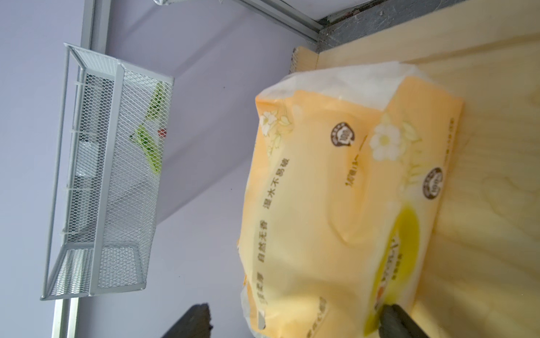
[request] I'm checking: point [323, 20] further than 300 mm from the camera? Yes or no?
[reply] Yes.
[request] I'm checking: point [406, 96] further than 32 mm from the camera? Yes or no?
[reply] Yes.
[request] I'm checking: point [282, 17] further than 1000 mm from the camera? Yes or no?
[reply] No.
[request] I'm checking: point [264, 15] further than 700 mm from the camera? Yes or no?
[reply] No.
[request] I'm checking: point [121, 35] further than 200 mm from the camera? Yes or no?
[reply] Yes.
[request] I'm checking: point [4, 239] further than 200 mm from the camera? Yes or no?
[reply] Yes.
